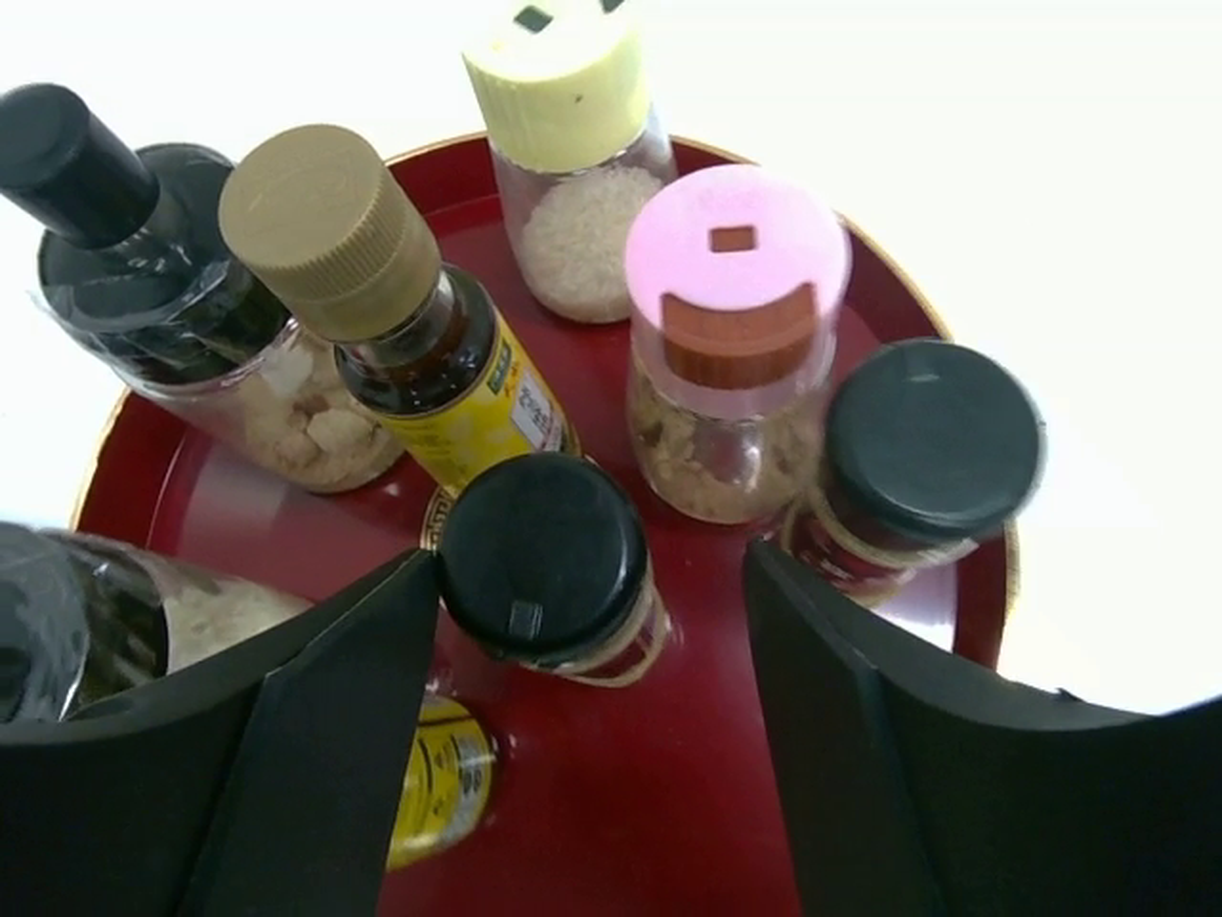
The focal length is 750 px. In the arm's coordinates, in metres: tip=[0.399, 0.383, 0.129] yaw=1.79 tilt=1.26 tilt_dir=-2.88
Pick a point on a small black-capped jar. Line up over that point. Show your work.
Small black-capped jar: pixel (548, 587)
Spot straight below the gripper: (589, 562)
Error right in the picture ≈ -0.006 m
Error up in the picture ≈ -0.008 m
Picture right, in the arm's axes = (cos(yaw), sin(yaw)) = (cos(1.79), sin(1.79)) = (-0.217, 0.976)
Picture up, in the arm's axes = (-sin(yaw), cos(yaw)) = (-0.976, -0.217)
Move = error right · picture right + error up · picture up = -0.006 · (-0.217, 0.976) + (-0.008) · (-0.976, -0.217) = (0.009, -0.004) m
Target = tip + move = (0.399, 0.383) + (0.009, -0.004) = (0.408, 0.379) m
Distance to move = √(0.009² + (-0.004)²) = 0.010 m
Lined up before moving (within 0.02 m)? 0.010 < 0.02, so yes
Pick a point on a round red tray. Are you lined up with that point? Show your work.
Round red tray: pixel (634, 803)
Spot straight below the gripper: (589, 562)
Error right in the picture ≈ -0.005 m, ignoring height (the point only appears right of the landing spot because of the viewpoint)
Error up in the picture ≈ -0.048 m
Picture right, in the arm's axes = (cos(yaw), sin(yaw)) = (cos(1.79), sin(1.79)) = (-0.217, 0.976)
Picture up, in the arm's axes = (-sin(yaw), cos(yaw)) = (-0.976, -0.217)
Move = error right · picture right + error up · picture up = -0.005 · (-0.217, 0.976) + (-0.048) · (-0.976, -0.217) = (0.048, 0.006) m
Target = tip + move = (0.399, 0.383) + (0.048, 0.006) = (0.447, 0.389) m
Distance to move = √(0.048² + 0.006²) = 0.048 m
Lined up (within 0.02 m)? 0.048 ≥ 0.02, so no
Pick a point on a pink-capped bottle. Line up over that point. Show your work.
Pink-capped bottle: pixel (736, 258)
Spot straight below the gripper: (589, 562)
Error right in the picture ≈ 0.033 m
Error up in the picture ≈ 0.059 m
Picture right, in the arm's axes = (cos(yaw), sin(yaw)) = (cos(1.79), sin(1.79)) = (-0.217, 0.976)
Picture up, in the arm's axes = (-sin(yaw), cos(yaw)) = (-0.976, -0.217)
Move = error right · picture right + error up · picture up = 0.033 · (-0.217, 0.976) + 0.059 · (-0.976, -0.217) = (-0.065, 0.019) m
Target = tip + move = (0.399, 0.383) + (-0.065, 0.019) = (0.334, 0.402) m
Distance to move = √((-0.065)² + 0.019²) = 0.068 m
Lined up before moving (within 0.02 m)? 0.068 ≥ 0.02, so no
